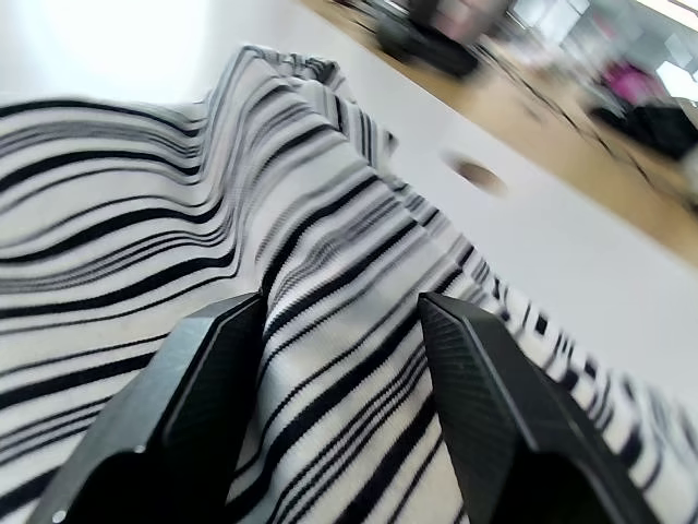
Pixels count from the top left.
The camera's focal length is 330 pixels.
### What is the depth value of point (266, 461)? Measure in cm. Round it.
8 centimetres

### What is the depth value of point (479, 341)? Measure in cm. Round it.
7 centimetres

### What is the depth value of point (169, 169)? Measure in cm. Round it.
13 centimetres

